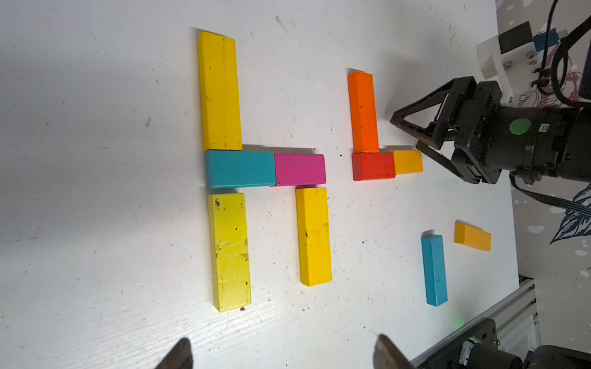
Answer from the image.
From where the picture was taken, point 39,364 is about 149 mm away.
The distance from the camera to point 377,153 is 334 mm.
A string stretched from point 377,153 to point 503,80 would measure 139 mm.
The Euclidean distance from point 148,273 to point 61,34 measures 163 mm.
Relative to the camera, point 188,203 sits at a depth of 207 mm.
The camera is separated from point 61,34 by 172 mm.
A string stretched from point 39,364 to point 226,139 would measure 185 mm.
